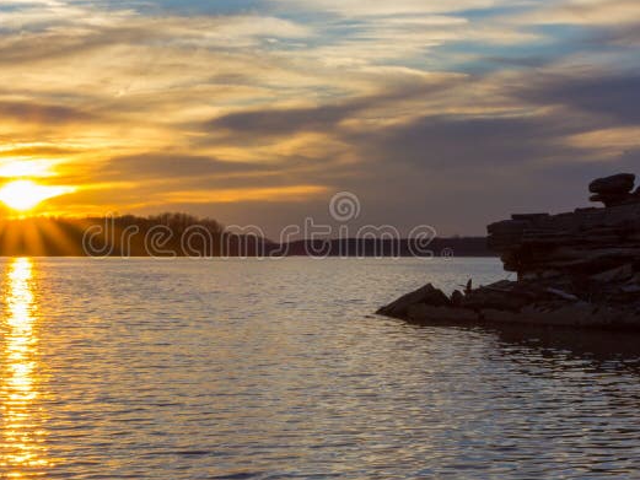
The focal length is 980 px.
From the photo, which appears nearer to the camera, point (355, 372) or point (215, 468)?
point (215, 468)

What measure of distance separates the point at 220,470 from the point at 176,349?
90.6 feet

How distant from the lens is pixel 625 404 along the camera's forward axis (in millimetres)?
30098

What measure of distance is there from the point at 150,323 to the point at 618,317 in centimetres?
2980

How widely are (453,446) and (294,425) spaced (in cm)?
475

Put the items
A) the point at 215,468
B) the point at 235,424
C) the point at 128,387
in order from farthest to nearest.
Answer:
the point at 128,387 → the point at 235,424 → the point at 215,468

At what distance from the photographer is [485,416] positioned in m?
27.8

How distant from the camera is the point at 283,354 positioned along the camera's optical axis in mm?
45843

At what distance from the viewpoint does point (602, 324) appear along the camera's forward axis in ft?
187

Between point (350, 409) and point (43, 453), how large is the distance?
10.0m

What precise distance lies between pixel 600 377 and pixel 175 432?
1836 centimetres

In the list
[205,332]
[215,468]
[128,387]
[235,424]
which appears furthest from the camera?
[205,332]

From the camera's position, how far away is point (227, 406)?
2946cm

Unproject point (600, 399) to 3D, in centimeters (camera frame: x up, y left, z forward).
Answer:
(-498, -872, 3119)

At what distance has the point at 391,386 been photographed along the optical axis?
34578 mm

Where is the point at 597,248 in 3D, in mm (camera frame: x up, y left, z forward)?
(-542, -17680, 63613)

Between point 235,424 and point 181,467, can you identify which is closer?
point 181,467

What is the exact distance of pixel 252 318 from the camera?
71624 mm

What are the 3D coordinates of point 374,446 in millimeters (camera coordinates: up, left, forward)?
(-4861, -1265, 23273)

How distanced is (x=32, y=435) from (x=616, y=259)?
4603cm

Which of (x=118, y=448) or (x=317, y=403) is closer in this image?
(x=118, y=448)

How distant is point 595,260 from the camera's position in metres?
62.9

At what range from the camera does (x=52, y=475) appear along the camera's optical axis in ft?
65.2
